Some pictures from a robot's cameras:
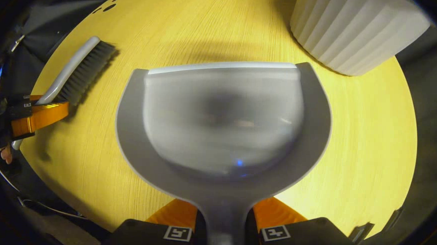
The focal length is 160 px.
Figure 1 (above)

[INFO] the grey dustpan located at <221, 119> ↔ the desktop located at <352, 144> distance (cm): 19.5
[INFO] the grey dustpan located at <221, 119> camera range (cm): 15.9
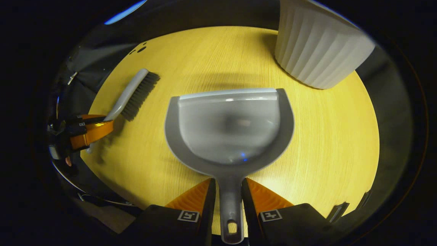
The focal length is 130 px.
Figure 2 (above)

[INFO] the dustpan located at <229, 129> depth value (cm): 18.1
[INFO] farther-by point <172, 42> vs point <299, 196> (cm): 19.9
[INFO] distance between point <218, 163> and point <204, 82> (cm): 18.3
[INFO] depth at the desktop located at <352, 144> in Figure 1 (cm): 17.1
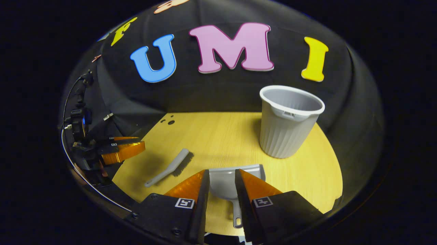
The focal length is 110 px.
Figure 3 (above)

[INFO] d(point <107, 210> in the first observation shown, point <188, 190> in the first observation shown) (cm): 19.0
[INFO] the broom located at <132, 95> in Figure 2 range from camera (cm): 23.1
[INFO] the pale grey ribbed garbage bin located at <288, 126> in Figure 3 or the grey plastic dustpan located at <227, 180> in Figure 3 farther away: grey plastic dustpan
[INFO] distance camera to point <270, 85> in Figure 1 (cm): 15.8
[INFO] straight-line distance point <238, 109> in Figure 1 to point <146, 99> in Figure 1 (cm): 10.3
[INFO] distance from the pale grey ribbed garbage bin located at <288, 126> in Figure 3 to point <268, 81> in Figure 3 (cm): 29.8
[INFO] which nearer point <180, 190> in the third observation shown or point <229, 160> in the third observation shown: point <180, 190> in the third observation shown
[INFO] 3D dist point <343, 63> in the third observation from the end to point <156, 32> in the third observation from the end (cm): 32.0
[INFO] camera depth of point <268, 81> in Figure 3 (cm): 42.3
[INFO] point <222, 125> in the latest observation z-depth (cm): 60.9
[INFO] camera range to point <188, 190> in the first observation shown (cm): 12.0
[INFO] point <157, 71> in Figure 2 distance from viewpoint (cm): 28.2
